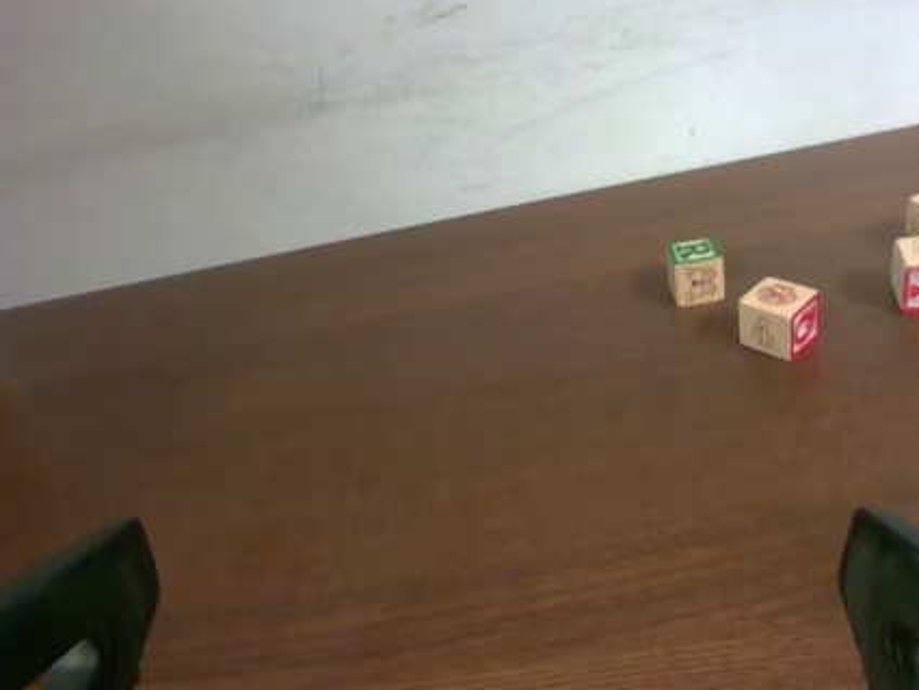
What is the distance between the camera and the green-bordered cube located at (690, 256), in centimetres? Leave out the unit.

42.6

Would the green-bordered cube located at (690, 256) make it through a 8 centimeters-wide passage? Reply YES or NO.

YES

